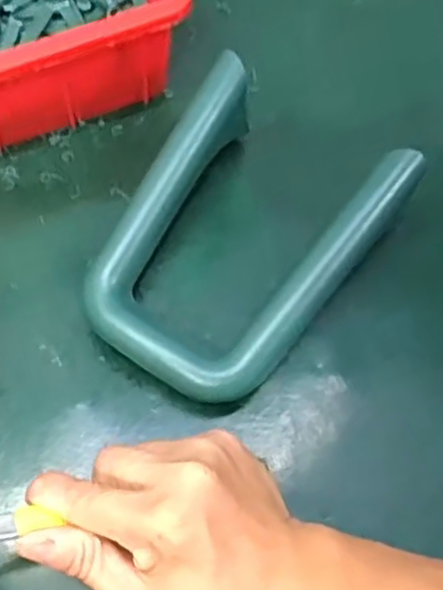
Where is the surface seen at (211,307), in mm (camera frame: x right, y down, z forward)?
(-6, 8, 373)

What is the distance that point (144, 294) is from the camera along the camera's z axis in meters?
0.38

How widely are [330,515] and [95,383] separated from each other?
139 mm

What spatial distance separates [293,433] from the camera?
355mm

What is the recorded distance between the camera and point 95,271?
351 mm

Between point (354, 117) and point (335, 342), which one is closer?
point (335, 342)

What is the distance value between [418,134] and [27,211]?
0.24 metres

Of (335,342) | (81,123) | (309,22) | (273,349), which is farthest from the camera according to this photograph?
(309,22)

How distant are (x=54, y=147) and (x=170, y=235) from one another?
90 millimetres

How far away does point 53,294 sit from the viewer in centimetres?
37.1

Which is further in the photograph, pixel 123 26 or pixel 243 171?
pixel 243 171

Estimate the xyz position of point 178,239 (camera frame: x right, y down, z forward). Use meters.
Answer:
(-0.026, -0.031, 0.398)

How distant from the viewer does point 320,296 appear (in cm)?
35.5

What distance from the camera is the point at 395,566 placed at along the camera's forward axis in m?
0.29

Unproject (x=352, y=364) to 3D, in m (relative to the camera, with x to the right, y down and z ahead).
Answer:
(0.069, 0.039, 0.375)

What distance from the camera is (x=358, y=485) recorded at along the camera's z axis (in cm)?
35.1

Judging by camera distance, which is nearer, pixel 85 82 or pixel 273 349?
pixel 273 349

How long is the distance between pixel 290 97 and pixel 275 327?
0.577 ft

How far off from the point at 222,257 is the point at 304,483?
0.427ft

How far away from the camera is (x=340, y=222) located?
35.6cm

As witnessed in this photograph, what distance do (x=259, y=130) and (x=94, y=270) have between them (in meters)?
0.15

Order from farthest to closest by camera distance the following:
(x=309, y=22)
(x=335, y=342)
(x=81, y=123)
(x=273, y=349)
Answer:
(x=309, y=22), (x=81, y=123), (x=335, y=342), (x=273, y=349)

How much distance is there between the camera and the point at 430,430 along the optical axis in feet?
1.21
